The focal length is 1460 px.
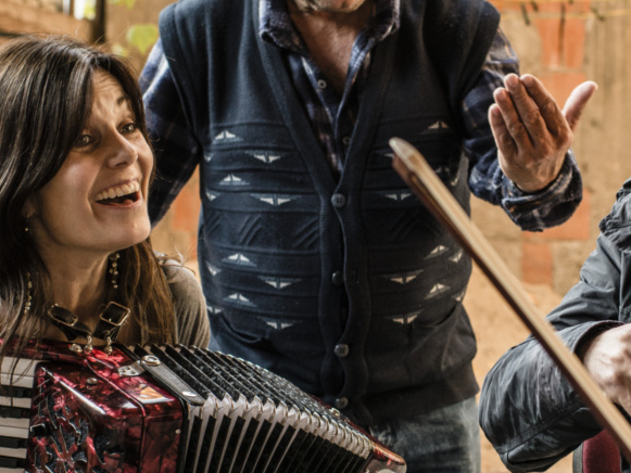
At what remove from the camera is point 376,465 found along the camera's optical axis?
1737 mm

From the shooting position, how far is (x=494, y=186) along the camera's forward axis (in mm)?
2342

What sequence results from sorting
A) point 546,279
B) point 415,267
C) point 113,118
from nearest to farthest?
point 113,118
point 415,267
point 546,279

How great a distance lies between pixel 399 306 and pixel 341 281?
107 millimetres

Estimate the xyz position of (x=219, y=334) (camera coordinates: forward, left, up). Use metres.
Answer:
(2.47, 0.16, -0.17)

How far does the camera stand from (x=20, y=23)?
5.43 meters

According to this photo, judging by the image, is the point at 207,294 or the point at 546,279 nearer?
the point at 207,294

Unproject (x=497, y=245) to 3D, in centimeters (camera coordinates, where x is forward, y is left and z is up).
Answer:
(496, -62, -3)

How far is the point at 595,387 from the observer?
1075 millimetres

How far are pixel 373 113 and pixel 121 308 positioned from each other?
0.59 m

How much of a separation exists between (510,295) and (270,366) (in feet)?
4.45

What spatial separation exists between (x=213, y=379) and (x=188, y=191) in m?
3.28

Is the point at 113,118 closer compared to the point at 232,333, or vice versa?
the point at 113,118

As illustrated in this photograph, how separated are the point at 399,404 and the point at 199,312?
0.40 metres

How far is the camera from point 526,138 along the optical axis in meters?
2.01

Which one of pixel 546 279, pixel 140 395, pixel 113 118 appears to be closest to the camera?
pixel 140 395

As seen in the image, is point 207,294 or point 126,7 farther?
point 126,7

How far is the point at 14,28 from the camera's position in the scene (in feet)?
17.6

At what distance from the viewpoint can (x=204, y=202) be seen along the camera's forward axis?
2.51 metres

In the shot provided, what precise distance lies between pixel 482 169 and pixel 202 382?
821 mm

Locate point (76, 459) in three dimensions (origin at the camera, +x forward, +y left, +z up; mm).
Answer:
(1665, 268, -252)

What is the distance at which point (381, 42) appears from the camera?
239 centimetres

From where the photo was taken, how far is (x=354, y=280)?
91.6 inches
